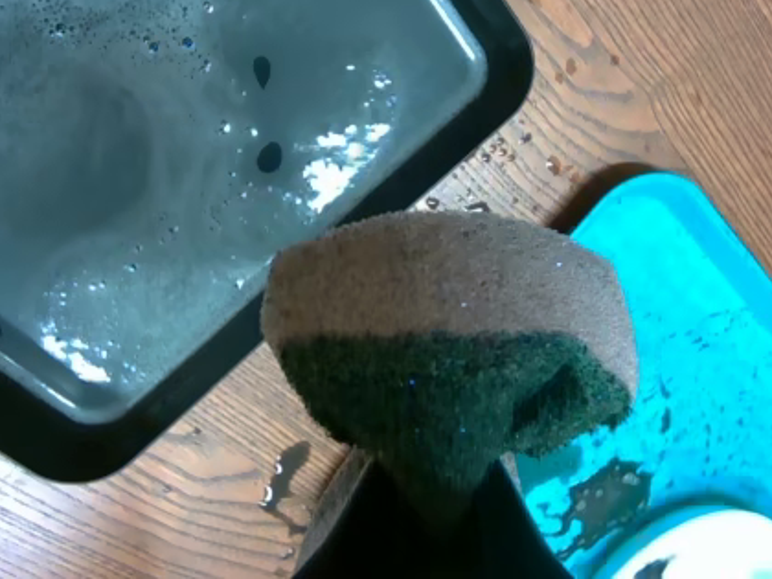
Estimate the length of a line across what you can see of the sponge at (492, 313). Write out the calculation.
Real span ~ 4.2 cm
Endpoints: (314, 418), (593, 254)
Span in pixels = sqrt((593 - 314)**2 + (418 - 254)**2) = 324 px
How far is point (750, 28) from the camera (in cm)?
33.2
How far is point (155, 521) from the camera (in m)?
0.30
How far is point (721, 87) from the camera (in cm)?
33.6
